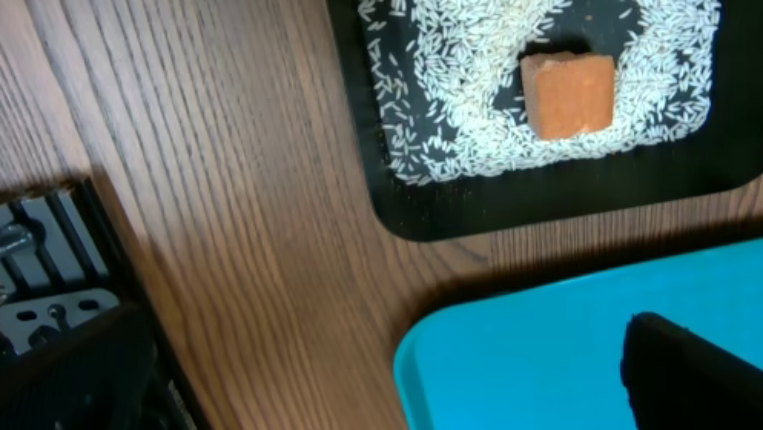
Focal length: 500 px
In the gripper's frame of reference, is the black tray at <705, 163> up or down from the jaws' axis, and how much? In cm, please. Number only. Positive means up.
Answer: -5
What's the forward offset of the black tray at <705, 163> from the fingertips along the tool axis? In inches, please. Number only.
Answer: 6
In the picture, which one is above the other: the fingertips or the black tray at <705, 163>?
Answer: the black tray at <705, 163>
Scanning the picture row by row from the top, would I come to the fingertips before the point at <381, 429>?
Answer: yes
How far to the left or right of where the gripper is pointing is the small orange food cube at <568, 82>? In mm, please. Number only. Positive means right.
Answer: +81
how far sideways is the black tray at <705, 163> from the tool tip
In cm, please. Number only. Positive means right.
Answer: +17
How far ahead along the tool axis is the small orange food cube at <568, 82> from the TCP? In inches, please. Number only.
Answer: 6
